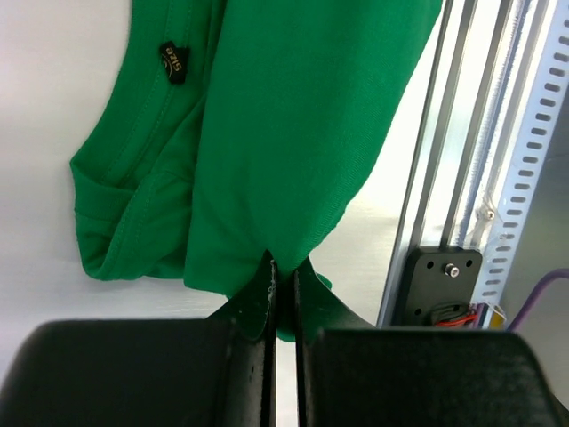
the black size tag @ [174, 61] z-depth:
6.6 inches.
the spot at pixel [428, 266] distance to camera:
10.3 inches.
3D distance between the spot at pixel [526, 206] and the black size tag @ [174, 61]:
11.6 inches.
